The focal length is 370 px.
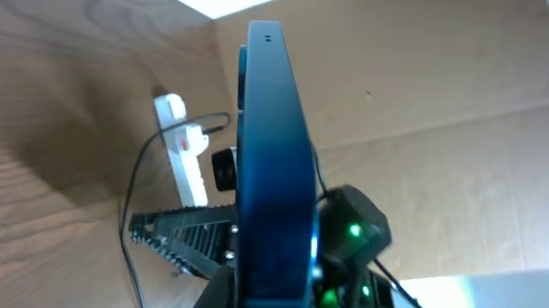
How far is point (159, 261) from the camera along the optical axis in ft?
1.692

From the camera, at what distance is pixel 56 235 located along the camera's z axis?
1.144ft

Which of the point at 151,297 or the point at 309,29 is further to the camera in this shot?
the point at 309,29

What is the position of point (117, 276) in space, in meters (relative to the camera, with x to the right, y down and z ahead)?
(-0.187, 0.145, 0.423)

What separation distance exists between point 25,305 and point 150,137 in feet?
0.988

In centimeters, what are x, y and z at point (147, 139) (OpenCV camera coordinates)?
(-19.5, -2.2, 54.9)

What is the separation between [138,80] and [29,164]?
0.842 ft

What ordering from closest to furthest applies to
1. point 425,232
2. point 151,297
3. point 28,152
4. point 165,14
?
point 28,152
point 151,297
point 165,14
point 425,232

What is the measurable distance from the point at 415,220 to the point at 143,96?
0.725 metres

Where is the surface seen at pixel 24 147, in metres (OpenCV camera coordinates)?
(-0.237, -0.006, 0.332)

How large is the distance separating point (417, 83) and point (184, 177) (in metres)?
0.615

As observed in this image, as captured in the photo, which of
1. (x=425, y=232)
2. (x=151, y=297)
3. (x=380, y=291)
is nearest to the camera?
(x=380, y=291)

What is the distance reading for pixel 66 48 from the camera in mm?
414

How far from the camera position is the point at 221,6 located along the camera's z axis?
35.37 inches

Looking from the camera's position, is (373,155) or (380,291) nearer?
(380,291)

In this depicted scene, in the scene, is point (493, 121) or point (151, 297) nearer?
point (151, 297)

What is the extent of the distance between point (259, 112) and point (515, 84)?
97.3cm

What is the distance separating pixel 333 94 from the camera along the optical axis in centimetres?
94.2

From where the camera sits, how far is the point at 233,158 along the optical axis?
14.25 inches

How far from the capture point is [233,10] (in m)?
0.965

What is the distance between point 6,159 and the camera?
31.1 centimetres

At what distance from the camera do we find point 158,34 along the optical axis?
654mm

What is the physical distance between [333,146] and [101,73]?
24.57 inches
